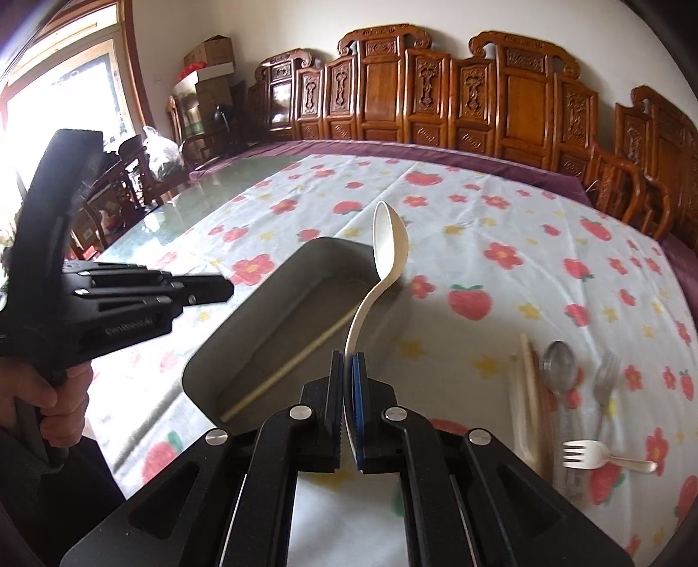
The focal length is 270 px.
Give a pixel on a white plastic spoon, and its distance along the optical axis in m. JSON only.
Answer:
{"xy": [387, 249], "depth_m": 0.156}

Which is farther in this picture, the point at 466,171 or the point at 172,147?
the point at 172,147

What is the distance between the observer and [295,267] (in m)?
0.274

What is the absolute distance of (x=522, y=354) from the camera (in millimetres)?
212

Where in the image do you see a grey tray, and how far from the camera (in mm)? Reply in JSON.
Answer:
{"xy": [262, 301], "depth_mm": 246}

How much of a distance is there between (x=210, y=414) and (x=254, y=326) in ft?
0.307

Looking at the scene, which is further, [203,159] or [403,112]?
[203,159]

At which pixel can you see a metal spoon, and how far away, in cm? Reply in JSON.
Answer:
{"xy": [559, 367], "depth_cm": 18.0}

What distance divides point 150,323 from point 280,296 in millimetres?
169

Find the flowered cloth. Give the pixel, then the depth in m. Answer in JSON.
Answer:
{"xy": [502, 227], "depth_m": 0.360}

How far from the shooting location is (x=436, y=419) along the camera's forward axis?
187 millimetres

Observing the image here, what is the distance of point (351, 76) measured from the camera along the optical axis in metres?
1.081

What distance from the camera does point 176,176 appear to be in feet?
4.655

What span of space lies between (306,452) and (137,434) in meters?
0.263

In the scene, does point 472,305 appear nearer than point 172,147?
Yes

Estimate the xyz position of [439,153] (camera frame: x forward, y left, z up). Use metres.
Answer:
(0.968, -0.387, 0.589)

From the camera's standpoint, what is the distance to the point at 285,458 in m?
0.055

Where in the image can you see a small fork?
[587,454]

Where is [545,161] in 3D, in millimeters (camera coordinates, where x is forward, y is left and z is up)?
(810, -849, 569)

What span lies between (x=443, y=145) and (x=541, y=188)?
1.744 ft

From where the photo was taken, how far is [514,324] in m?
0.237

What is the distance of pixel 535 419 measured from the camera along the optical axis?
0.166 m
